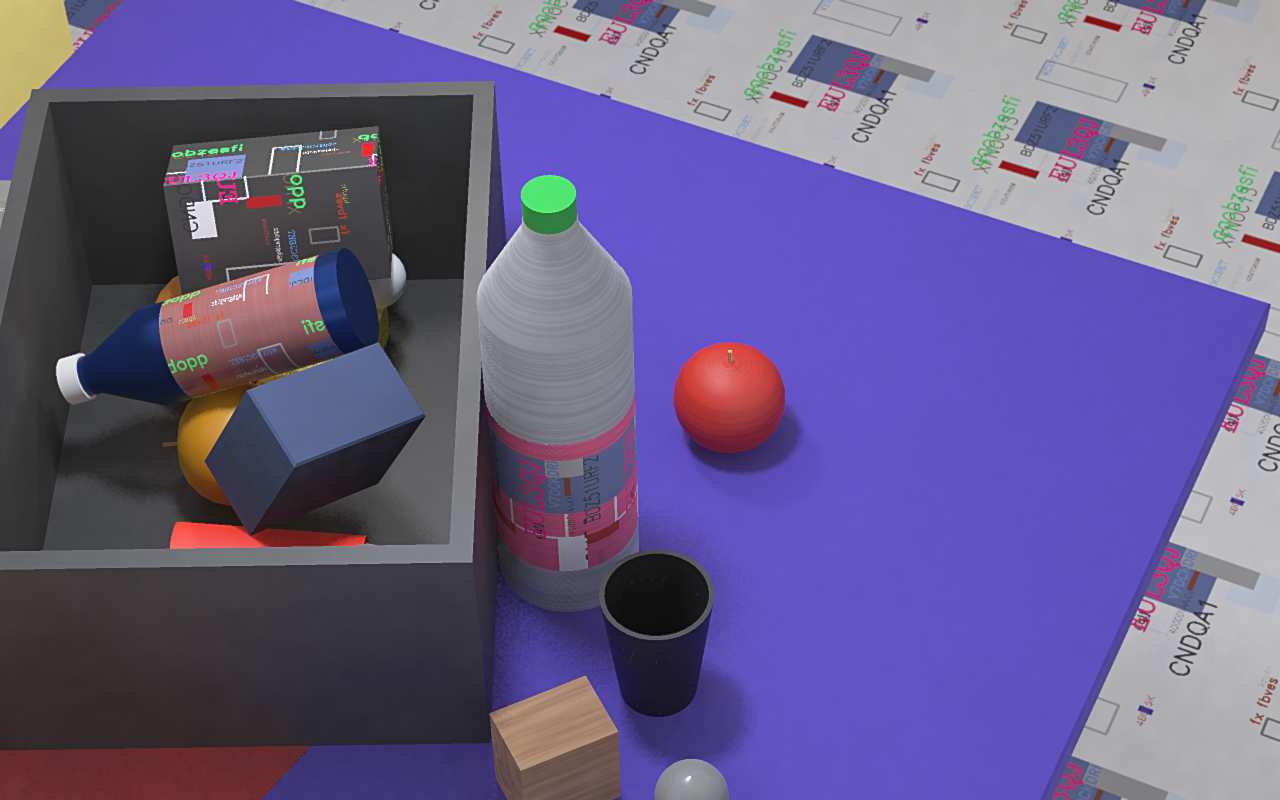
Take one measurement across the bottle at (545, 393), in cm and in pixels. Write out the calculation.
Actual size ≈ 8.6 cm
Endpoints: (485, 395), (634, 391)
Size in the image = sqrt((634 - 485)^2 + (395 - 391)^2) = 149 px
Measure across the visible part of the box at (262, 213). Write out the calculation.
Actual size ≈ 13.8 cm
Endpoints: (169, 222), (388, 201)
Size in the image = sqrt((388 - 169)^2 + (222 - 201)^2) = 220 px
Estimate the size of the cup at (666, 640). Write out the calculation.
Actual size ≈ 10.0 cm
Endpoints: (646, 550), (682, 709)
Size in the image = sqrt((682 - 646)^2 + (709 - 550)^2) = 163 px
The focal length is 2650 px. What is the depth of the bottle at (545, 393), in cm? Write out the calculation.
Distance = focal length * actual size / size in the image = 2650 * 8.6 / 149 = 153.0 cm
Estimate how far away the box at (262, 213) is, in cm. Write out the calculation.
Distance = focal length * actual size / size in the image = 2650 * 13.8 / 220 = 166.2 cm
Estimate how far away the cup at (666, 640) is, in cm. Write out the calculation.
Distance = focal length * actual size / size in the image = 2650 * 10.0 / 163 = 162.6 cm
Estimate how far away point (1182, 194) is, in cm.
317.4
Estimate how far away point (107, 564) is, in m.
1.448
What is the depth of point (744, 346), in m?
1.702
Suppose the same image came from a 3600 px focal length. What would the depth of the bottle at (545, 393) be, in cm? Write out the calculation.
Distance = focal length * actual size / size in the image = 3600 * 8.6 / 149 = 207.8 cm
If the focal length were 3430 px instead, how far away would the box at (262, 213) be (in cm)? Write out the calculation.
Distance = focal length * actual size / size in the image = 3430 * 13.8 / 220 = 215.2 cm
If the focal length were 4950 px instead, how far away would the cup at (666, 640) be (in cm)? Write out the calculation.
Distance = focal length * actual size / size in the image = 4950 * 10.0 / 163 = 303.7 cm
